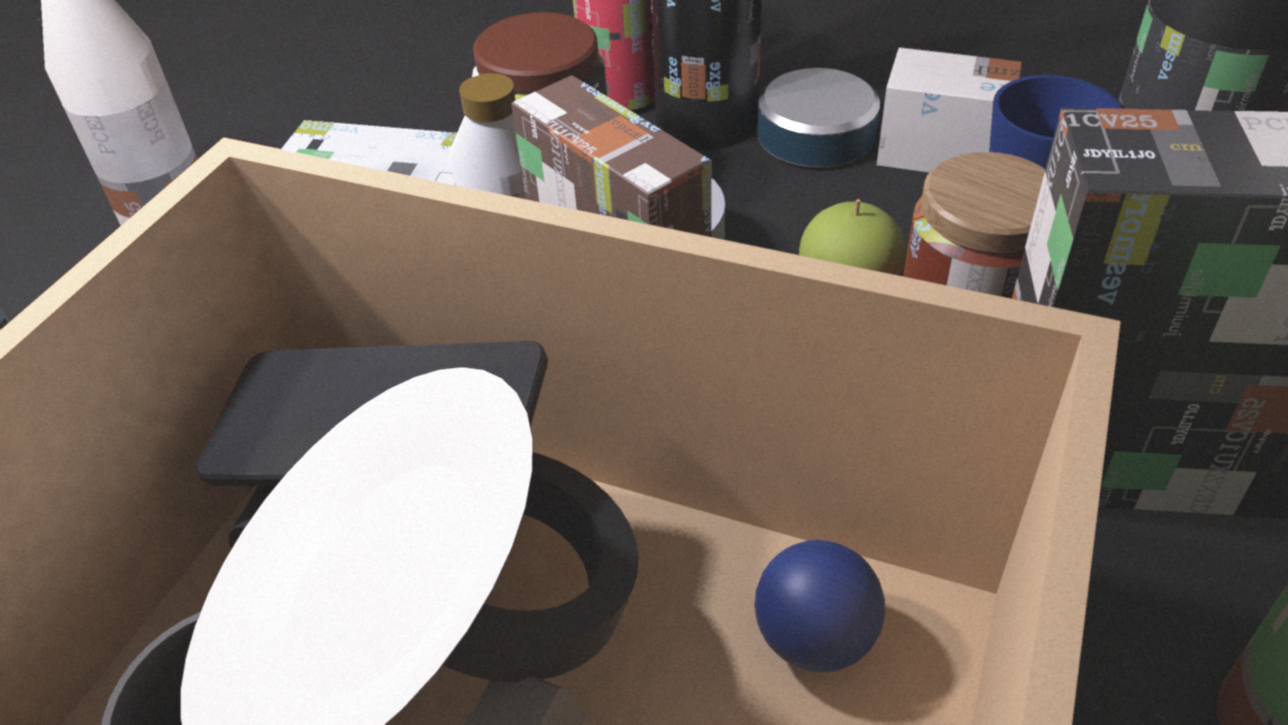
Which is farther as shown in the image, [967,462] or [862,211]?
[862,211]

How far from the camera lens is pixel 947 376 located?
428 millimetres

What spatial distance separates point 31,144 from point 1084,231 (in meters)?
0.768

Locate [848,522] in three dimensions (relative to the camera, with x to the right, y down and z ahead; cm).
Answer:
(9.7, 7.6, 51.3)

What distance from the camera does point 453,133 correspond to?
31.42 inches

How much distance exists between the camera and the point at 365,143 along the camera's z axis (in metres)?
0.793

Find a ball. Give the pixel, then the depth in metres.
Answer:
[820, 605], 0.448 metres

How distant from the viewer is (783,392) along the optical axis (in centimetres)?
46.9

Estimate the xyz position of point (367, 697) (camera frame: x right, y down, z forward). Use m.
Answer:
(-0.090, 0.109, 0.351)

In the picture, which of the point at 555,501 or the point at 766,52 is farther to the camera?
the point at 766,52

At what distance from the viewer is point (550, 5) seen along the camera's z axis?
955mm

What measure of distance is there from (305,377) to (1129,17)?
0.745 meters

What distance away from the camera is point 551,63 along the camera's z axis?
637 mm

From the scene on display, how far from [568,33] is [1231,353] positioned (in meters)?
0.409

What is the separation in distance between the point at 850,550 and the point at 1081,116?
8.16 inches

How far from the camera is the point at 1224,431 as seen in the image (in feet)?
1.630

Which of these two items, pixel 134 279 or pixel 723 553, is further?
pixel 723 553

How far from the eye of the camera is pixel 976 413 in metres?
0.435

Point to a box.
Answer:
(939, 107)
